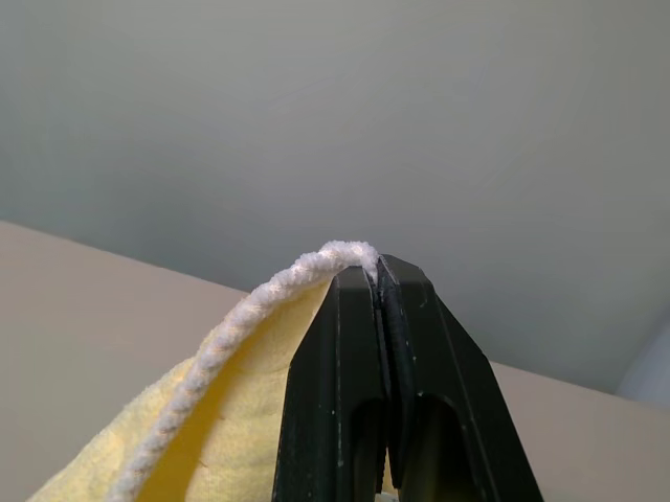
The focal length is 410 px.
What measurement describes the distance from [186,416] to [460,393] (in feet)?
0.193

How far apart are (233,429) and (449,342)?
0.057 meters

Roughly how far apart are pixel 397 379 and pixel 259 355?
0.042 meters

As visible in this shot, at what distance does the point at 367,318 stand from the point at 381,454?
0.072 feet

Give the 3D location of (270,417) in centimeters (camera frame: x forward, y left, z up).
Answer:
(9.9, 1.4, -4.0)

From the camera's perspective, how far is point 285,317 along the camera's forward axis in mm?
96

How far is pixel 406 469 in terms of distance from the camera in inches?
2.56

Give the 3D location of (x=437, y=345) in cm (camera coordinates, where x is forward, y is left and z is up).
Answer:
(6.7, -1.7, -1.6)

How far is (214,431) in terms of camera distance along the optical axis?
9.6 centimetres

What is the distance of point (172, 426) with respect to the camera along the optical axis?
8.8 centimetres

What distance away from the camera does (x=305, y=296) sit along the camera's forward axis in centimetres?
9.6

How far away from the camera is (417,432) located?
0.062 meters

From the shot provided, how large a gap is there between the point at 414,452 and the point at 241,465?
0.050 meters

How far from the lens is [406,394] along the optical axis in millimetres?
62

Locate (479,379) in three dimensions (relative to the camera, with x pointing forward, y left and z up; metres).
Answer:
(0.063, -0.023, -0.020)

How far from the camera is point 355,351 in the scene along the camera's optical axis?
6.6 centimetres

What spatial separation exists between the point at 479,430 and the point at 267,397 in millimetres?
55

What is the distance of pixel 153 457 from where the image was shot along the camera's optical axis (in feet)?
0.319
